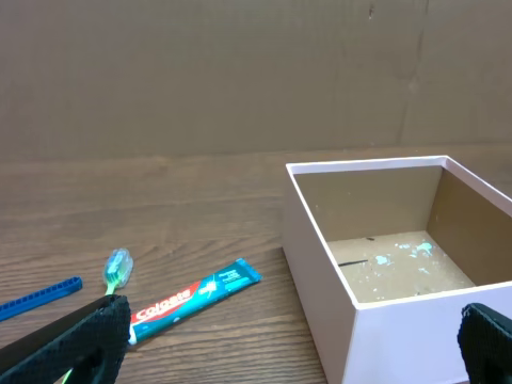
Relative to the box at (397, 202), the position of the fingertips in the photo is lower.
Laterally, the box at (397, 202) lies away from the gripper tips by 120mm to the right.
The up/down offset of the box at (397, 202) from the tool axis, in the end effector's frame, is 112mm down.
